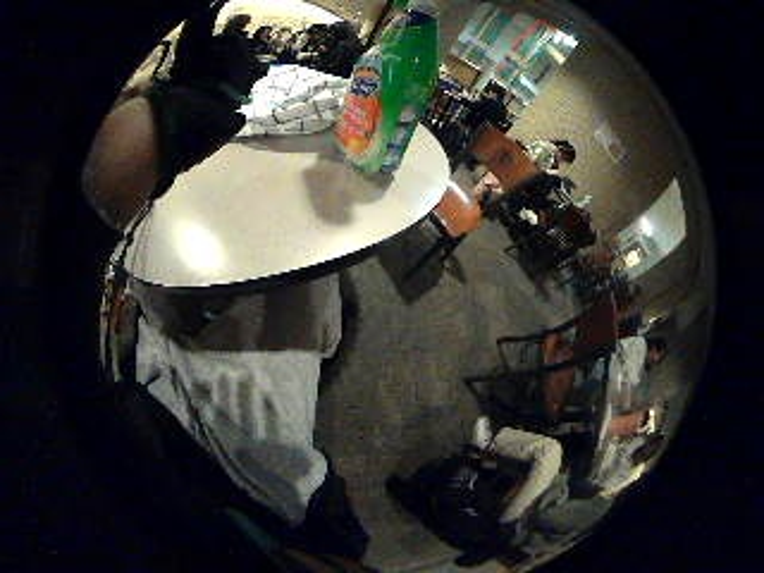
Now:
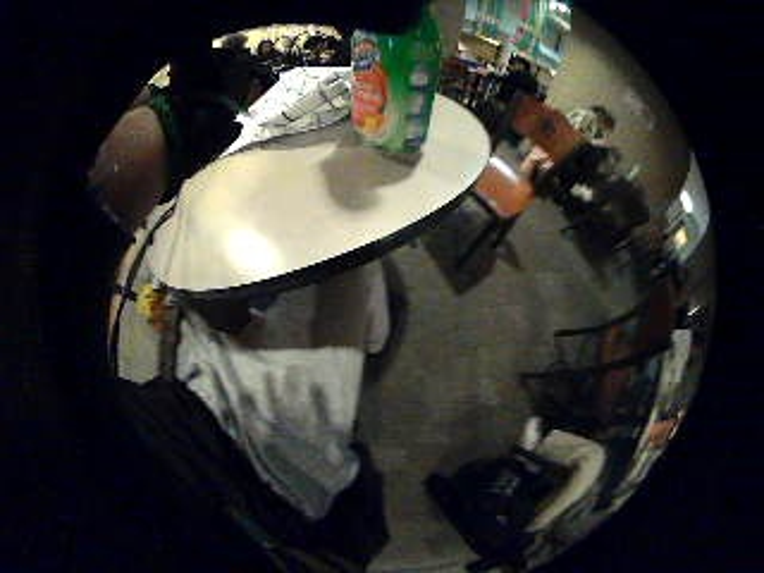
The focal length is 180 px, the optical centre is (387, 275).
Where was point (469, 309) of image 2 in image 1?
[416, 317]
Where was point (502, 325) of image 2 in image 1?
[447, 333]
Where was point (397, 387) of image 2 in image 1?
[348, 393]
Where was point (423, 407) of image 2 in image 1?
[375, 411]
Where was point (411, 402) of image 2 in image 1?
[363, 407]
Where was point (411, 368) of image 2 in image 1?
[361, 374]
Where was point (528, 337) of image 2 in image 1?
[472, 344]
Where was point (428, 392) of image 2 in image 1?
[379, 397]
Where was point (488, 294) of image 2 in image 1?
[434, 304]
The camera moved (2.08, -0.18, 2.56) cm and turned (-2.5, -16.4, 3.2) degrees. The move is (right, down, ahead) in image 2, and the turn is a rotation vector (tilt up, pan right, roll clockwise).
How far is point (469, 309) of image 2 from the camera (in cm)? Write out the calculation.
Same point in image 1: (416, 317)
Lens distortion: small
Without the rotation = (416, 317) rotated by (2.5, 16.4, -3.2) degrees = (475, 309)
Disparity in x = 475 - 469 = 6 px, too small to triangulate
Depth ~ 98.4 cm
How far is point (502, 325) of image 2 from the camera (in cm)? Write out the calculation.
Same point in image 1: (447, 333)
Lens distortion: too large to triangulate
Depth ~ 96.4 cm
